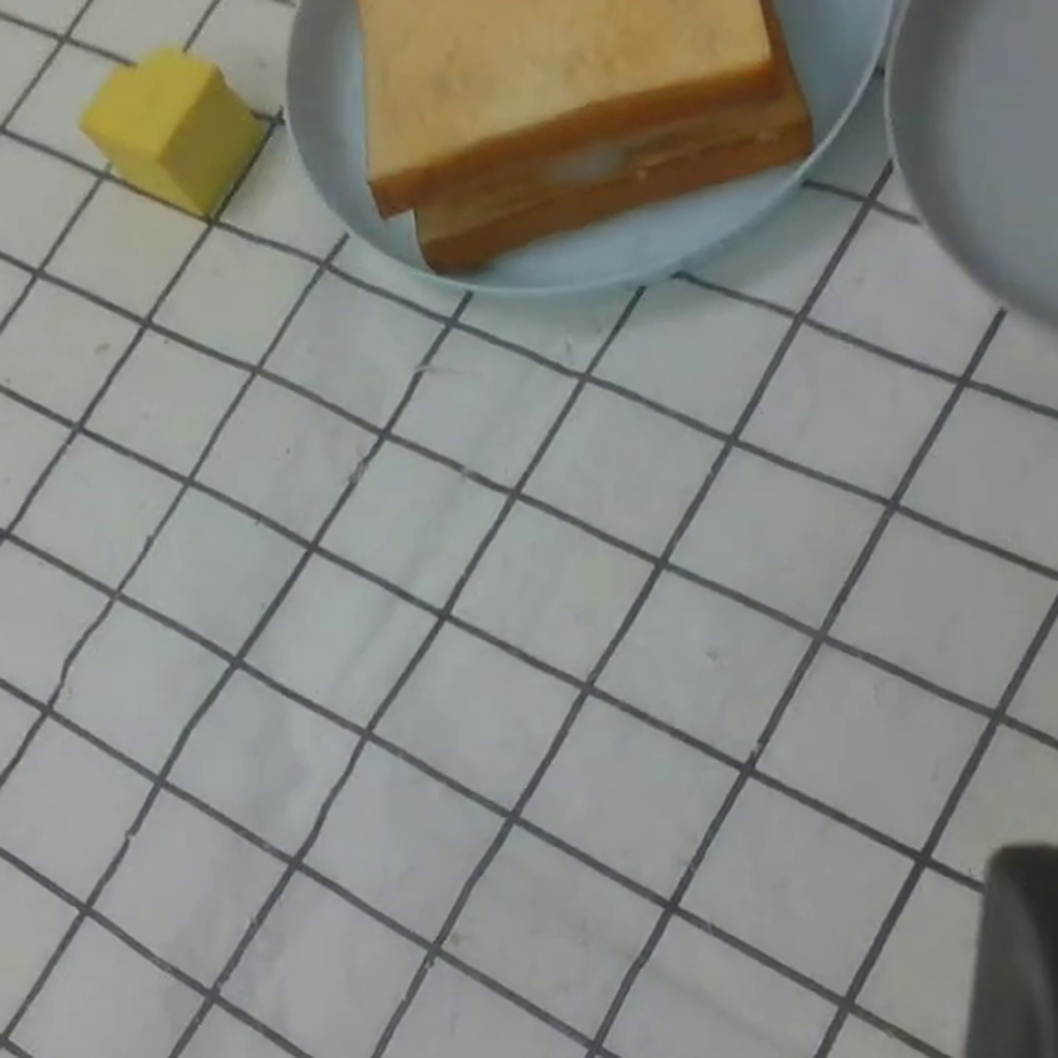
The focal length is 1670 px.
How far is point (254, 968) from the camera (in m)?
0.447
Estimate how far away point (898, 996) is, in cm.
39.8
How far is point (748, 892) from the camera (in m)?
0.417
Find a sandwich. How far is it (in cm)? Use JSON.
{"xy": [581, 89], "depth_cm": 46.1}
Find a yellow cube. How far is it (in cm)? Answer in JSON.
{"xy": [171, 123], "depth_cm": 51.5}
